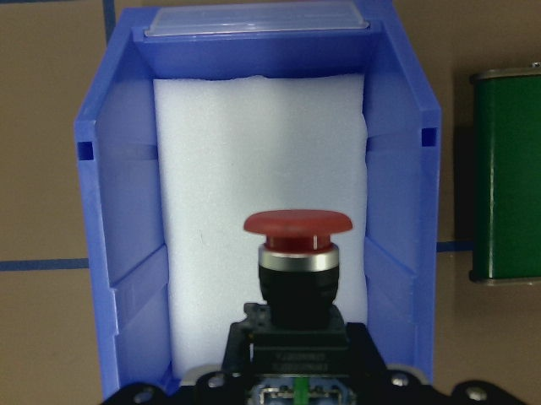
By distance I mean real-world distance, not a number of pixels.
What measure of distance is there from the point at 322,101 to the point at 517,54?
0.183 metres

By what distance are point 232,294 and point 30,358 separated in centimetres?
21.1

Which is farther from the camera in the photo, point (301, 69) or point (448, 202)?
point (448, 202)

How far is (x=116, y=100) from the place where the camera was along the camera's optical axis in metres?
0.251

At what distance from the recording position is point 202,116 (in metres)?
0.325

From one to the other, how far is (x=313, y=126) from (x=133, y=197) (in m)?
0.154

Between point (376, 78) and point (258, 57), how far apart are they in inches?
3.57

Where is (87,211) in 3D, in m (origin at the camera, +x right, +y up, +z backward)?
(-0.108, -0.004, -0.228)

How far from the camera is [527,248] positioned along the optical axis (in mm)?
295

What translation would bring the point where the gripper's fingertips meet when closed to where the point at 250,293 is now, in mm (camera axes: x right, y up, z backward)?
(-32, -21, -185)

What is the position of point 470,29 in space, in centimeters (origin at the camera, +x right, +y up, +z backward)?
(17.3, 15.3, -34.1)

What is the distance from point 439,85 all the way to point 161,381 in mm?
349

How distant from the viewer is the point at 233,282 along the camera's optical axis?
34.4 centimetres

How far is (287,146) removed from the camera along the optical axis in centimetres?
32.9

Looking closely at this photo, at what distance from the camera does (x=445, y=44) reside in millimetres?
342

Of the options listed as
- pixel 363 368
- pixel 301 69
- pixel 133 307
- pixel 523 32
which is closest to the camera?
pixel 363 368

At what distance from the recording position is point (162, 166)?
32.9 centimetres

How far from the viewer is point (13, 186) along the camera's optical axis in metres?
0.354

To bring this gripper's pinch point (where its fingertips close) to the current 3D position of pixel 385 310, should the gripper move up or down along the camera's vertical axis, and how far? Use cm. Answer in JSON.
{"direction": "down", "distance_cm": 2.2}

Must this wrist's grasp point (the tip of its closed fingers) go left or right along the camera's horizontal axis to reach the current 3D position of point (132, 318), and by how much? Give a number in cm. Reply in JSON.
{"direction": "left", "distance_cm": 10.8}

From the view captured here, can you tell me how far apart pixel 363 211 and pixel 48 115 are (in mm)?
289

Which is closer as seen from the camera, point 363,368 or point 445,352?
point 363,368

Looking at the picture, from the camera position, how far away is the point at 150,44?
283 millimetres

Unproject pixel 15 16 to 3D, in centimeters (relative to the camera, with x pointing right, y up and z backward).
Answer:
(-22.2, 16.2, -33.5)

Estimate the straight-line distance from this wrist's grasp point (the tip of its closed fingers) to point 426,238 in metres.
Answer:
0.107

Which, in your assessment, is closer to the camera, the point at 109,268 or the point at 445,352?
the point at 109,268

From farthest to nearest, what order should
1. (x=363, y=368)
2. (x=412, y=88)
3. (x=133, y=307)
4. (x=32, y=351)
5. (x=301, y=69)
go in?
(x=32, y=351) > (x=301, y=69) > (x=133, y=307) > (x=412, y=88) > (x=363, y=368)
